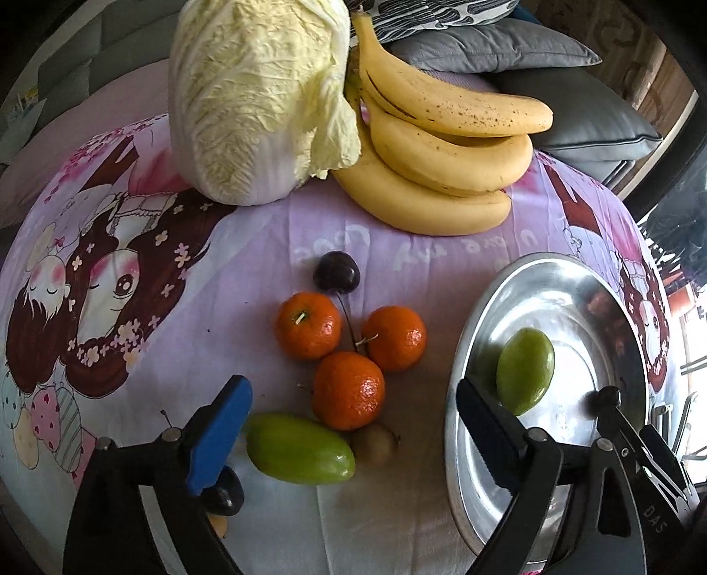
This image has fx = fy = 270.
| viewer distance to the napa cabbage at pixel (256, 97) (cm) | 9.2 |
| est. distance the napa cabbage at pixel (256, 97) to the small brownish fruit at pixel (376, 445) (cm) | 17.6 |
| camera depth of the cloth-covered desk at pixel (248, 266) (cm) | 17.0 |
